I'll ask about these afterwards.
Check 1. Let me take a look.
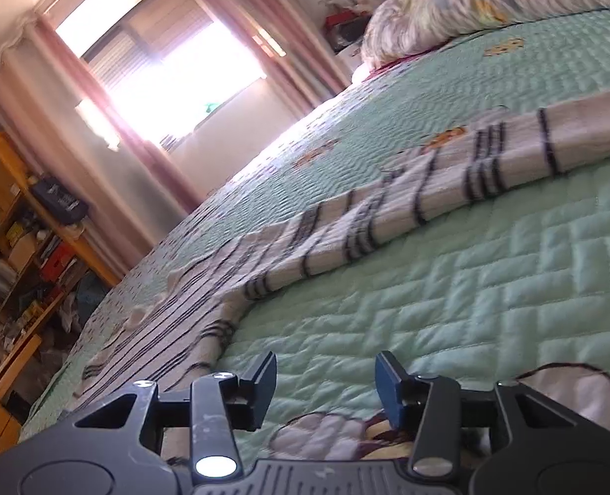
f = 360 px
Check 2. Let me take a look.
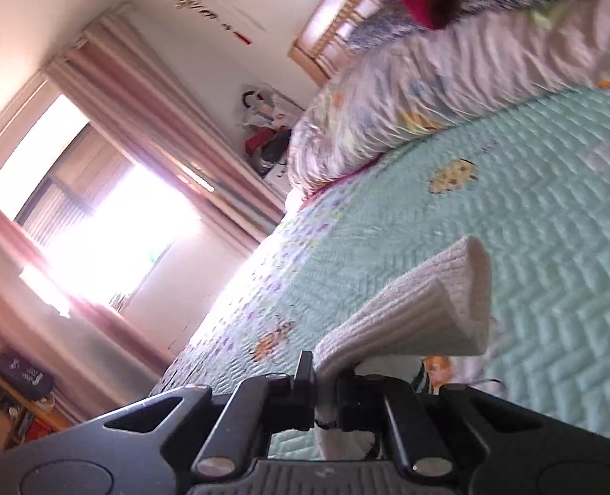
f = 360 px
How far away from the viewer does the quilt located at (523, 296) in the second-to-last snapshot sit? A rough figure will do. about 13 centimeters
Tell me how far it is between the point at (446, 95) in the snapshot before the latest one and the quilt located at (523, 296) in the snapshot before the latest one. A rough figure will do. about 39 centimeters
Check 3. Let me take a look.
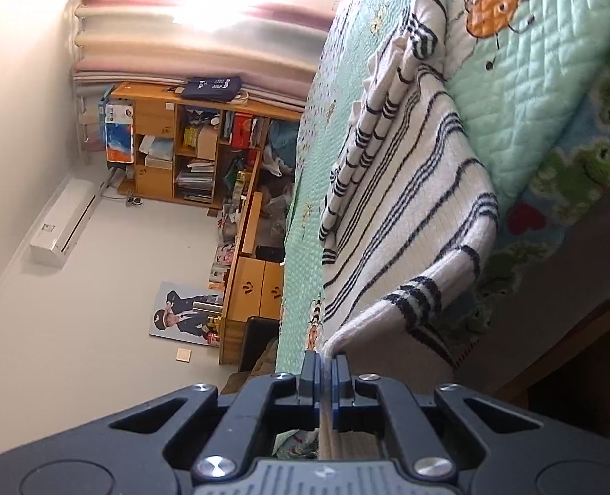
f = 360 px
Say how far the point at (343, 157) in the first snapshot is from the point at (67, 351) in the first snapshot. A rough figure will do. about 234 centimeters
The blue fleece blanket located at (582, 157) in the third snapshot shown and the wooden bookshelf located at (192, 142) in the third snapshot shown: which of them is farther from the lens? the wooden bookshelf
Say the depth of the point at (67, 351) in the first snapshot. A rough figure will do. about 200 centimeters
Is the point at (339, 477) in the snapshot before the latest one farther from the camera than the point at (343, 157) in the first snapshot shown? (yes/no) no
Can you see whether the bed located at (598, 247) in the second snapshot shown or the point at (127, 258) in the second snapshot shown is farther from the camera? the point at (127, 258) in the second snapshot shown
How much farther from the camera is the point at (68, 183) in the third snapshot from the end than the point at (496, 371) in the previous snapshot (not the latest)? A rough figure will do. 189 centimeters
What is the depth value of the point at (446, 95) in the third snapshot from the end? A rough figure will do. about 43 centimeters
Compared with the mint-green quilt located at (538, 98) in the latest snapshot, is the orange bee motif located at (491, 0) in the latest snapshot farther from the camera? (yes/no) yes
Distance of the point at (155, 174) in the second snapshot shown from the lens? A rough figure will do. about 223 centimeters
